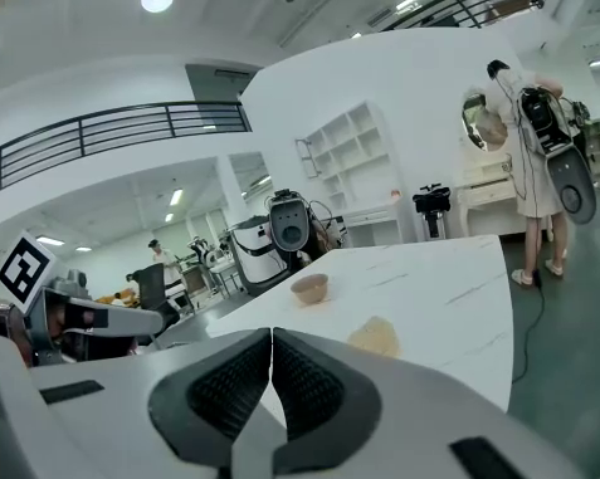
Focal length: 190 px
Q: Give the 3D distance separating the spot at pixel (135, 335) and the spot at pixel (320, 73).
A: About 312 centimetres
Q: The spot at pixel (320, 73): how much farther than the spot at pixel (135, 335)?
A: About 197 centimetres
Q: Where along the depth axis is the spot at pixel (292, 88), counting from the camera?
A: About 246 centimetres
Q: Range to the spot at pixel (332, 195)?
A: About 259 centimetres
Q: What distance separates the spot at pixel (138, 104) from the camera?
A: About 201 centimetres
